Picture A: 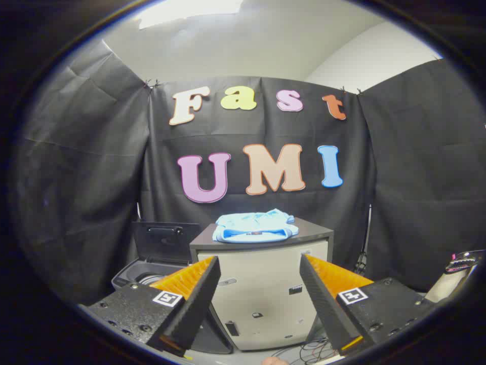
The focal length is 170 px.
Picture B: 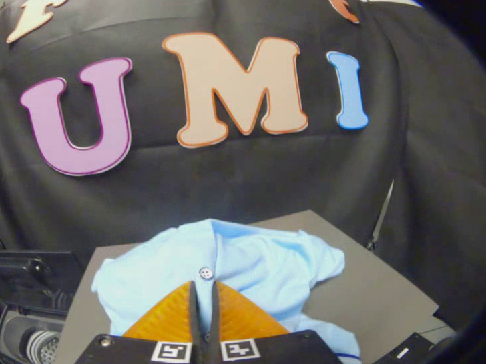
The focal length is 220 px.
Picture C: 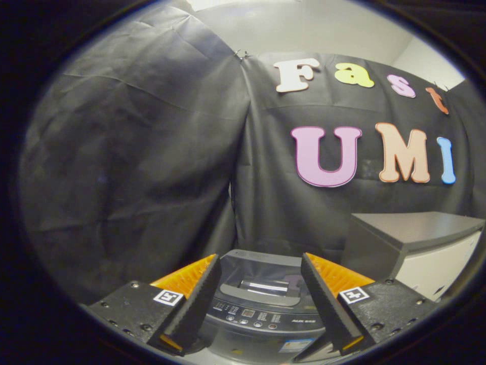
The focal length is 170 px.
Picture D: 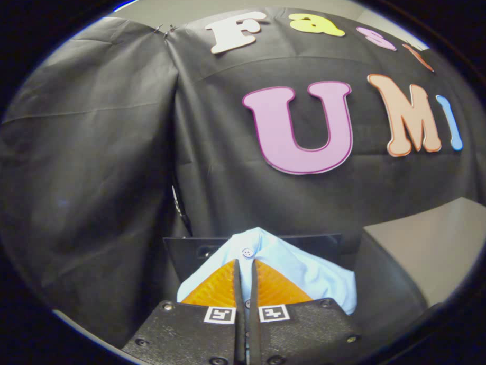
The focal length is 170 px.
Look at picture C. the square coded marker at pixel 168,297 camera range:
6.2 cm
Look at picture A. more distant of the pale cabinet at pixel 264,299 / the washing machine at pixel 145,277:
the washing machine
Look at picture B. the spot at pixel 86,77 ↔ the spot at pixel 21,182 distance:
38.7 cm
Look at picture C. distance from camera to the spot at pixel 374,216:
34.4 cm
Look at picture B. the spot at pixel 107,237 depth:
50.9 cm
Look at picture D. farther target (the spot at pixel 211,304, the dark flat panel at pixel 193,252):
the dark flat panel at pixel 193,252
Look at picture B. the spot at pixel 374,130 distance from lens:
60.3 cm
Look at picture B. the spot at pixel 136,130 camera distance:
42.3 cm
